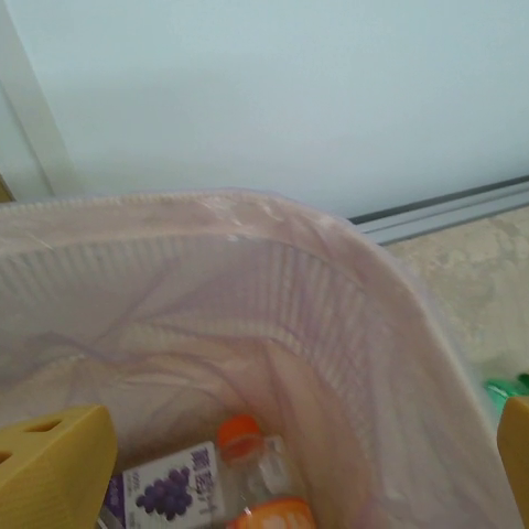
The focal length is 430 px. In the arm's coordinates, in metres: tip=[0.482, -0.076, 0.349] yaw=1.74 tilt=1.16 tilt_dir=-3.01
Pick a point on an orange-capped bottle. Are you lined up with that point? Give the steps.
Orange-capped bottle: at (255, 479)
Where the gripper would land if it went straight down: below the picture
Error right in the picture ≈ -0.013 m
Error up in the picture ≈ 0.043 m
Picture right, in the arm's axes = (cos(yaw), sin(yaw)) = (cos(1.74), sin(1.74)) = (-0.168, 0.986)
Picture up, in the arm's axes = (-sin(yaw), cos(yaw)) = (-0.986, -0.168)
Move = error right × picture right + error up × picture up = -0.013 × (-0.168, 0.986) + 0.043 × (-0.986, -0.168) = (-0.040, -0.020) m
Target = tip + move = (0.482, -0.076) + (-0.040, -0.020) = (0.442, -0.096) m
Length of the move = √((-0.040)² + (-0.020)²) = 0.045 m
Lined up (within 0.02 m)? 0.045 ≥ 0.02, so no
